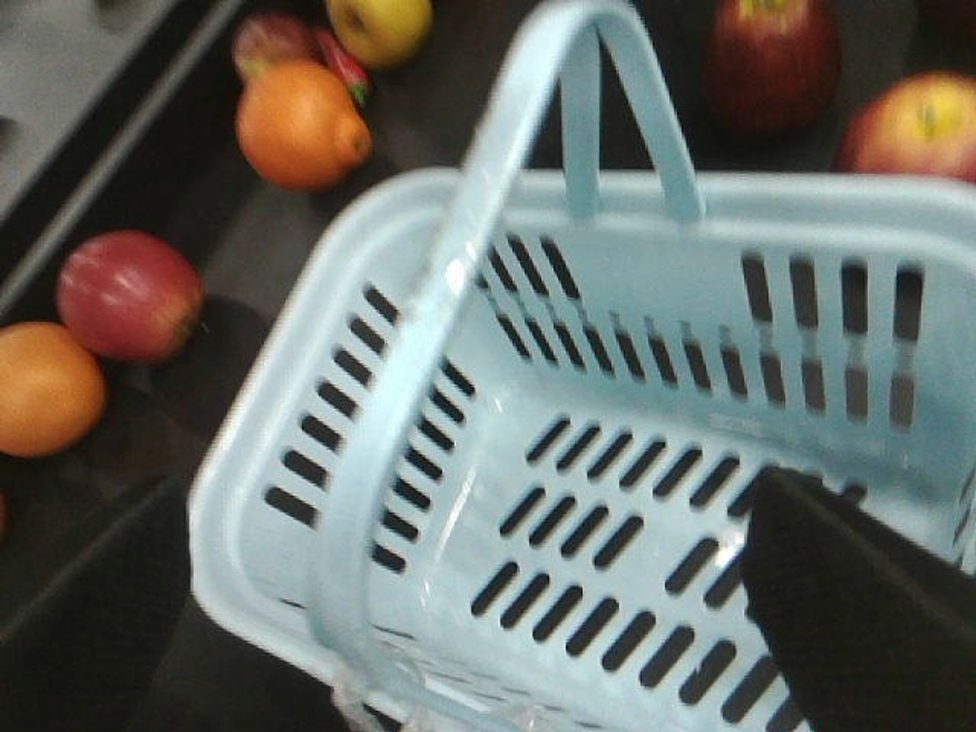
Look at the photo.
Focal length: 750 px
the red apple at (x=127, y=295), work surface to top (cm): 9.6
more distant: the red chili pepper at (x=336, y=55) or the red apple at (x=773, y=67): red chili pepper
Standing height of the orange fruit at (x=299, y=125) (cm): 8.5
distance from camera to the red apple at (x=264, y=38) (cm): 62.7
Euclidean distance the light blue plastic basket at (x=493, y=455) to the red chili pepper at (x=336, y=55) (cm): 39.1
